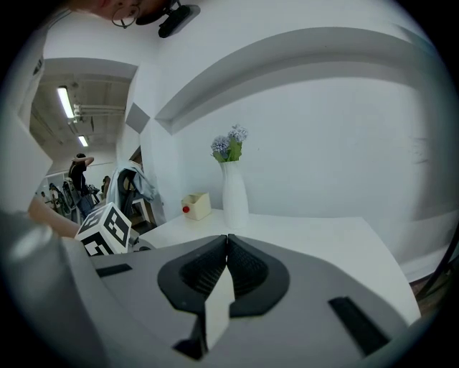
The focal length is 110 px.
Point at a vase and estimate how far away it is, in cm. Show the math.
Location: (234, 195)
Edge pixels: (222, 196), (246, 193)
Size in pixels = √((246 - 222)² + (196 - 193)²) = 24 px
Actual size ≈ 8.3 cm
Depth = focal length × actual size / size in pixels = 110 × 8.3 / 24 = 38.0 cm
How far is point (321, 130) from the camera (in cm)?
35.7
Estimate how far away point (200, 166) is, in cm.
76.1
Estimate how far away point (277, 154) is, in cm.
48.3
